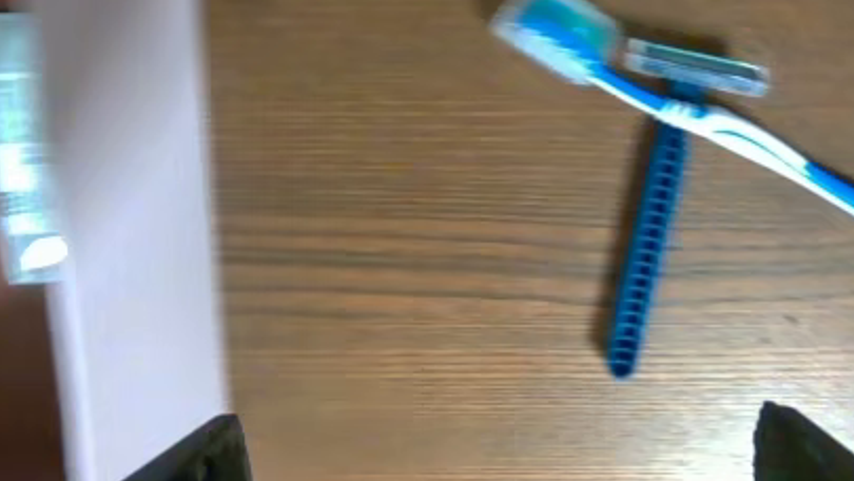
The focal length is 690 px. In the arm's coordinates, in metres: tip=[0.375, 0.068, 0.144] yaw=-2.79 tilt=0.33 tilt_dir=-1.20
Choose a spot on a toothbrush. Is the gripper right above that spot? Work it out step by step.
Toothbrush: at (538, 34)
Spot straight below the gripper: (479, 257)
Gap right in the picture ≈ 0.019 m
Gap up in the picture ≈ 0.076 m
Picture right, in the arm's axes = (cos(yaw), sin(yaw)) = (cos(-2.79), sin(-2.79)) = (-0.939, -0.344)
Picture up, in the arm's axes = (-sin(yaw), cos(yaw)) = (0.344, -0.939)
Move = gap right × picture right + gap up × picture up = 0.019 × (-0.939, -0.344) + 0.076 × (0.344, -0.939) = (0.008, -0.078) m
Goal = tip + move = (0.375, 0.068) + (0.008, -0.078) = (0.383, -0.010) m
Distance to move = √(0.008² + (-0.078)²) = 0.078 m
Lined up (within 0.02 m)? 0.078 ≥ 0.02, so no
